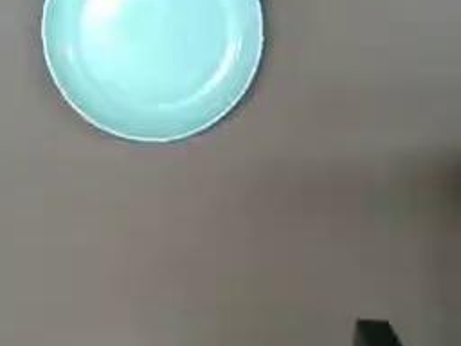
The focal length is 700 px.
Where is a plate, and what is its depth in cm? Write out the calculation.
Position in the image: (152, 29)
Opposite edges: (42, 31), (263, 31)
Span in the image = 263 − 42 = 221 px
True span ≈ 20.2 cm
Distance = focal length × true span ÷ span in the image = 700 × 20.2 ÷ 221 = 64.0 cm
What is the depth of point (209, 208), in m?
0.676
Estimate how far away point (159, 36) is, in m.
0.651
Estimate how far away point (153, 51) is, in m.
0.652
